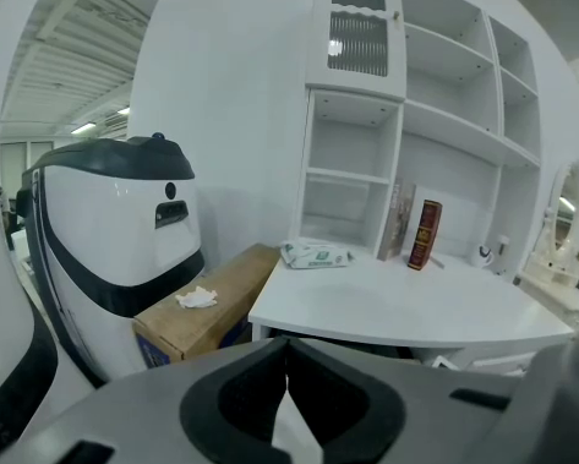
Let me know the depth of point 425,244. A rough figure will do.
511 mm
Please compare point 290,303 and point 404,120 and say which is nearer to the camera.
point 290,303
nearer the camera? point 266,251 or point 235,212
point 266,251
Determine the distance from point 402,268 to point 404,120. A rough figure will do.
533 mm
Point 402,268 closer than point 137,154?
no
Please compute the straight-line distance between point 235,212 and point 137,154. A rough figure will do.
537 mm
